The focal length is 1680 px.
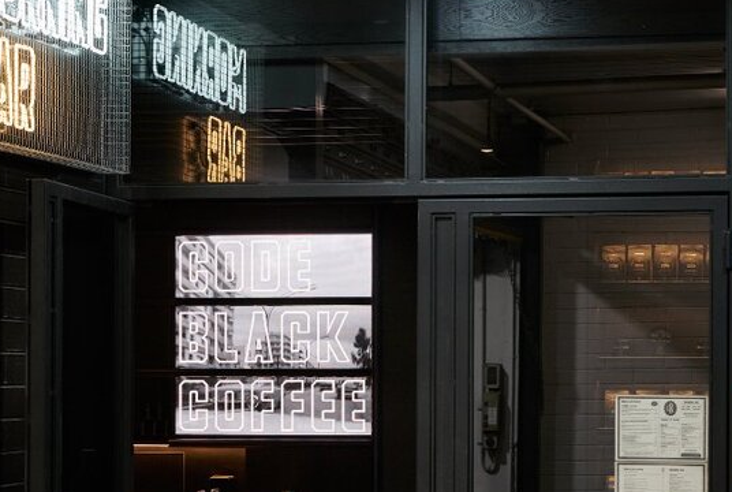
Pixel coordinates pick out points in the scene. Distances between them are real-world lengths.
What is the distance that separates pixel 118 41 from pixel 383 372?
3867 mm

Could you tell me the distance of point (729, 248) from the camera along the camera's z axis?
5597 mm

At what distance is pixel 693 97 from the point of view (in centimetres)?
566

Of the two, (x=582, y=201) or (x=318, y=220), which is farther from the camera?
(x=318, y=220)

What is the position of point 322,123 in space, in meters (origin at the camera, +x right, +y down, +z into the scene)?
(-0.15, -0.43, 5.98)

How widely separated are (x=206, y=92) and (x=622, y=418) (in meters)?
1.88

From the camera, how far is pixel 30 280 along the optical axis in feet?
16.8

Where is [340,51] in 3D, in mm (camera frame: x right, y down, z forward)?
(-89, -691, 5974)

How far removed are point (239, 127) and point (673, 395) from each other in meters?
1.81

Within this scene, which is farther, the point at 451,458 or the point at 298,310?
the point at 298,310

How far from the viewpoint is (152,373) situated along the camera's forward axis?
31.3ft

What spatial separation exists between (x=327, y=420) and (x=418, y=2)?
4.01 meters

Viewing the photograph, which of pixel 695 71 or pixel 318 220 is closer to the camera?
pixel 695 71

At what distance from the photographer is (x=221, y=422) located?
30.9 ft

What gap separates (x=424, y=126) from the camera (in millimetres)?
5842

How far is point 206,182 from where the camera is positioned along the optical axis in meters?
6.06

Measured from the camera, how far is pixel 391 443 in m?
9.44

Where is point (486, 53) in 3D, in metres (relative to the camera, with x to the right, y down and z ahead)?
(0.42, -0.67, 5.85)

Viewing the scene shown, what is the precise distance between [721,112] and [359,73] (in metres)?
1.27

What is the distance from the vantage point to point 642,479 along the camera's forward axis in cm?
567

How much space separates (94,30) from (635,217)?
196 cm
